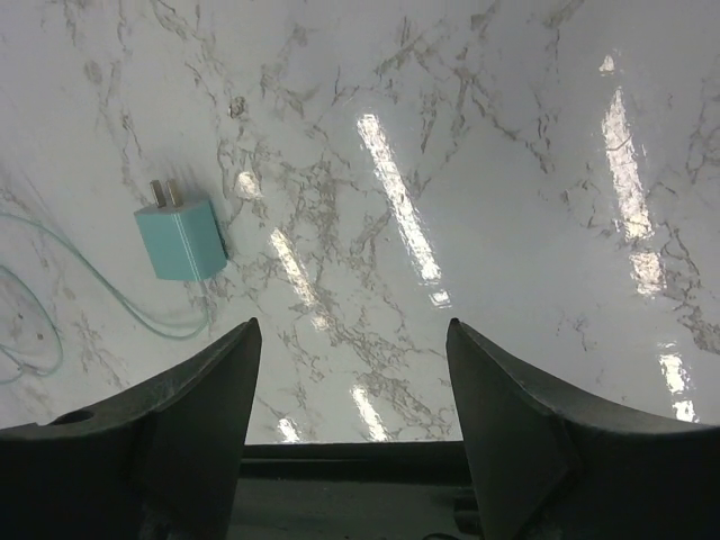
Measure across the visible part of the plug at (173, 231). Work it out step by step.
Physical span ≈ 4.2 cm
Opposite edges: (144, 241), (214, 218)
Span in the image = sqrt((214 - 144)^2 + (241 - 218)^2) = 74 px
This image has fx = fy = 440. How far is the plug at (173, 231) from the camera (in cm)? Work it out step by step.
Distance from the camera = focal length * physical span / span in the image = 440 * 4.2 / 74 = 25.0 cm
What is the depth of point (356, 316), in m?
0.256
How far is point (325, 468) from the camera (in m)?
0.340
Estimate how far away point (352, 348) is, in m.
0.269
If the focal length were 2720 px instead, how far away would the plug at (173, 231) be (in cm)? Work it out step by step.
Distance from the camera = focal length * physical span / span in the image = 2720 * 4.2 / 74 = 154.4 cm
